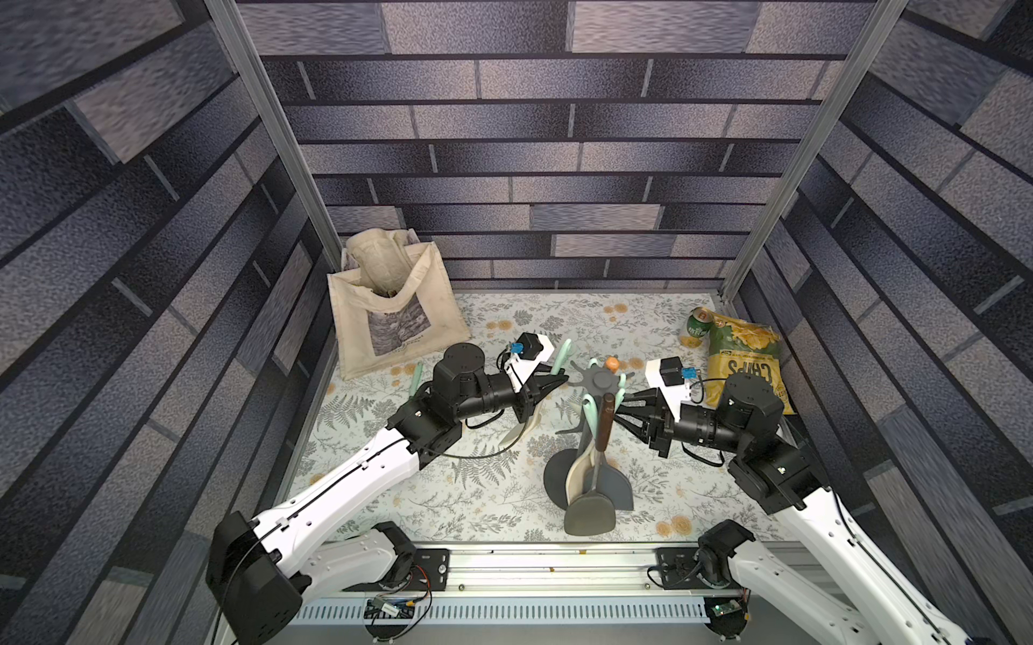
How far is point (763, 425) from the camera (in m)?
0.487
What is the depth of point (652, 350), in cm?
109.8
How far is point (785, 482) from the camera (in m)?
0.486
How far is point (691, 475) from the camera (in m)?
0.872
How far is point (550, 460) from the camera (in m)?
0.894
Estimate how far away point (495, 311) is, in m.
1.185
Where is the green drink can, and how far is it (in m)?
(701, 319), 1.022 m
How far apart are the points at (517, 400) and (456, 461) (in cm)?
37.3
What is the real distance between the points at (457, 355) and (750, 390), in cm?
39.1
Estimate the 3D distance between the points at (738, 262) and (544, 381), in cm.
87.5
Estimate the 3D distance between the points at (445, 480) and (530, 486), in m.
0.191
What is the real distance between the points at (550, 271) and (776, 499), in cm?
86.0
